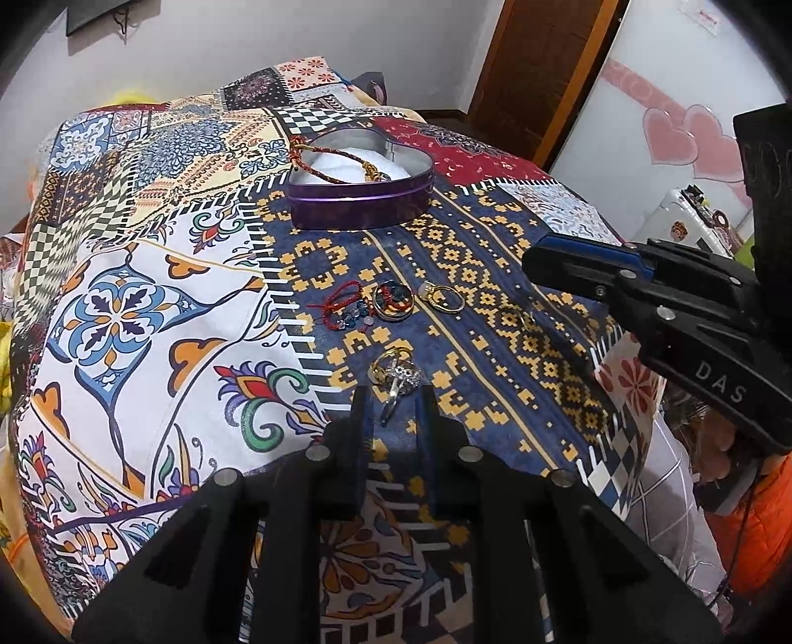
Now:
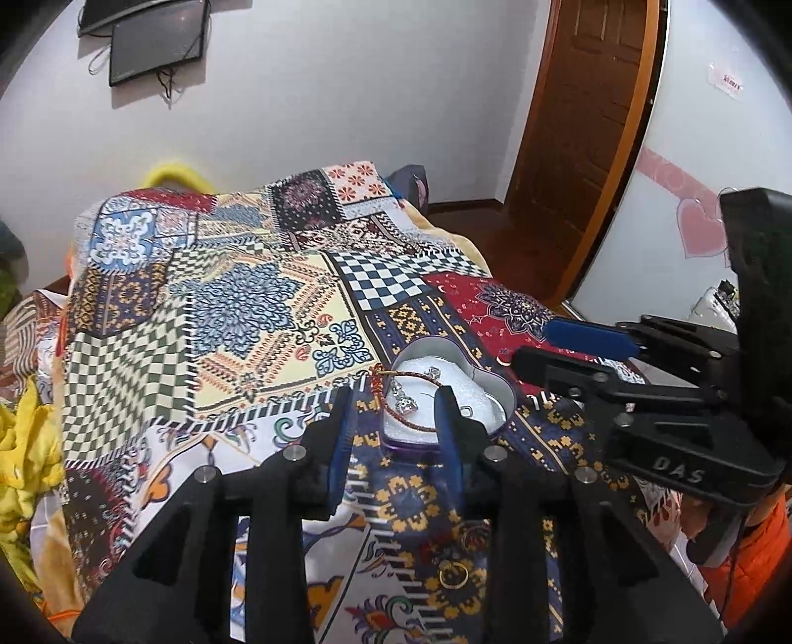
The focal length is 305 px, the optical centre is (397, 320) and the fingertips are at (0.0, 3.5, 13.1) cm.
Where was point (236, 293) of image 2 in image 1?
[178, 139]
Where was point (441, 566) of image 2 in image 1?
[350, 335]
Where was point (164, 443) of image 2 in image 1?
[89, 248]
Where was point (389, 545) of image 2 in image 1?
[286, 305]
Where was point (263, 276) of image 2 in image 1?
[204, 124]
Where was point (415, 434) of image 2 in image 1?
[325, 185]
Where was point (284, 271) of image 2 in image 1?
[224, 119]
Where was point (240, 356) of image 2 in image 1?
[173, 177]
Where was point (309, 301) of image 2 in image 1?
[243, 132]
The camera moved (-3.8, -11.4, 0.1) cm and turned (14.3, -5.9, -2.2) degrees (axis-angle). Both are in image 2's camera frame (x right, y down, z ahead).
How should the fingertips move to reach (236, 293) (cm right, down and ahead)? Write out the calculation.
Same point in image 1: (178, 139)
Lens distortion: too large to triangulate
Depth ≈ 29.2 cm
Right of the camera ≈ -17.1 cm
Down from the camera ≈ -2.9 cm
Offset = (right, down, depth) - fingertips = (-17.1, -2.9, 29.2) - (0.0, 3.5, 13.1) = (-17.1, -6.4, 16.1) cm
If I closed now, would that point be between the fingertips? no
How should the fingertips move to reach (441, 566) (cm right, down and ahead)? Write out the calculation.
Same point in image 1: (350, 335)
Lens distortion: too large to triangulate
Depth ≈ 14.5 cm
Right of the camera ≈ 2.9 cm
Down from the camera ≈ 15.7 cm
Offset = (right, down, depth) - fingertips = (2.9, 15.7, 14.5) - (0.0, 3.5, 13.1) = (2.9, 12.2, 1.4) cm
If I closed now, would that point be between the fingertips? no
